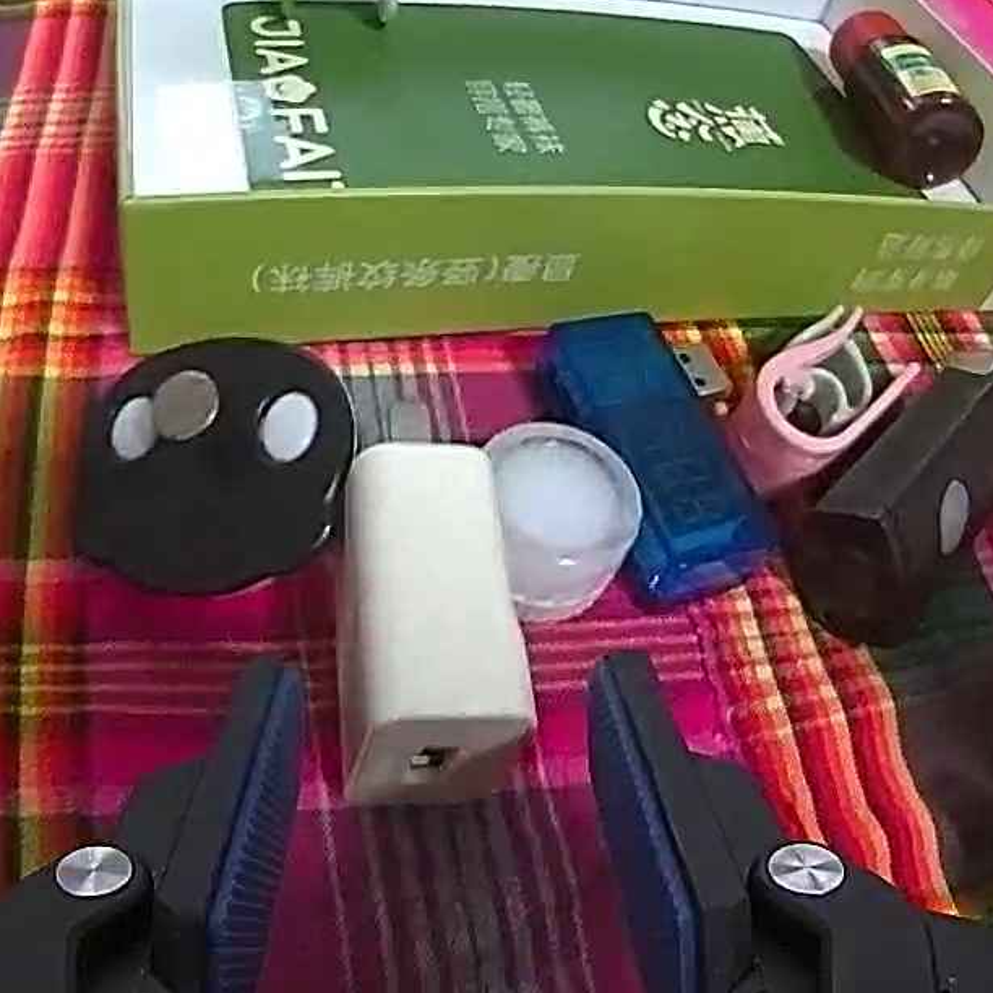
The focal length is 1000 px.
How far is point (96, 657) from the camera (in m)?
0.14
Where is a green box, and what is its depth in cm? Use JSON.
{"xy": [597, 112], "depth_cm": 24.4}
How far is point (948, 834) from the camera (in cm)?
13.8
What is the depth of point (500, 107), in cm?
23.8
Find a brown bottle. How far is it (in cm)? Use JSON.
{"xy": [922, 127], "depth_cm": 23.7}
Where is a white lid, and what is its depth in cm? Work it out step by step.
Location: (570, 508)
Edges: (554, 424), (586, 607)
Span in the image = √((586 - 554)² + (607 - 424)²) = 186 px
True span ≈ 2.9 cm
Depth = focal length × true span / span in the image = 1000 × 2.9 / 186 = 15.6 cm
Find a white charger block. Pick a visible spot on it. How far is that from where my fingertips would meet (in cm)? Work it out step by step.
Where the fingertips would meet: at (434, 682), depth ≈ 13.1 cm
White charger block: at (435, 662), depth ≈ 11.2 cm
Forward = object depth - fingertip depth = 11.2 - 13.1 = -1.9 cm
Right of the fingertips ≈ 0.0 cm
Down from the fingertips ≈ -0.7 cm
Distance = √(forward² + right² + down²) = √((-1.9)² + 0.0² + (-0.7)²) = 2.0 cm
